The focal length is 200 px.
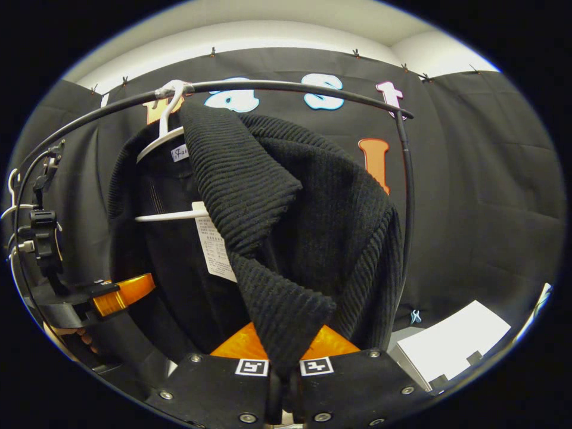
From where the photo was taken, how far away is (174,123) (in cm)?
17.1

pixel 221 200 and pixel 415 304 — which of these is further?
pixel 415 304

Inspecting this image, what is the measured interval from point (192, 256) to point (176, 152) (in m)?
0.149

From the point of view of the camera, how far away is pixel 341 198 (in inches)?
4.82

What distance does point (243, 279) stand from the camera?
9.6 cm

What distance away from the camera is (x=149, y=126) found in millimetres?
174

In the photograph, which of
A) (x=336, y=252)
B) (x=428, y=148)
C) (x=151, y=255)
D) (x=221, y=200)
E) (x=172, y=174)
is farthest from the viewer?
(x=428, y=148)

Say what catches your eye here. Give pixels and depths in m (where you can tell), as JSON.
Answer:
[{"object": "dark curved rail", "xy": [283, 86], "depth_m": 0.221}, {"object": "white box", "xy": [451, 348]}]

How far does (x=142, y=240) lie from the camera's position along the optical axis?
8.53 inches

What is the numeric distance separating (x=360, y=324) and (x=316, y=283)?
0.063m

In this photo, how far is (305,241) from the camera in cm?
13.6

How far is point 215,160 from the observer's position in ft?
0.359

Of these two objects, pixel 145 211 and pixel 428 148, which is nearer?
pixel 145 211

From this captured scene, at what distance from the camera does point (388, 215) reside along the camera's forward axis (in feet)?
0.349

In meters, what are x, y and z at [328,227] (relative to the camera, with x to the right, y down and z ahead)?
(0.029, 0.010, 0.128)

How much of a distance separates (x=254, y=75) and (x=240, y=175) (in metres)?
0.960

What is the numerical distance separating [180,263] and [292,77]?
99.4cm

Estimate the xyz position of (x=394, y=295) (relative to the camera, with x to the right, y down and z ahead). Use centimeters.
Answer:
(8.4, 6.9, 11.5)
